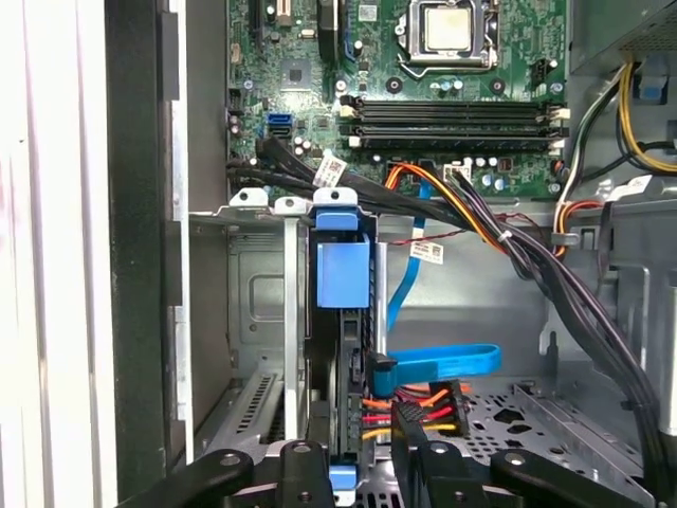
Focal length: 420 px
The camera depth at the drive cage at pixel 259,319 is 324 mm.
Measured in 3D, the distance from the drive cage at pixel 259,319 to the disk at pixel 341,270 is 172 mm.
The z-distance from the camera to the disk at pixel 341,270 is 169 mm.
The camera sees the point at 476,116 at a depth of 298 mm.
The real-world distance between the point at 550,200 and the point at 648,265 is approximately 101 mm.
The distance from the camera to the point at 426,48 is 298 mm.
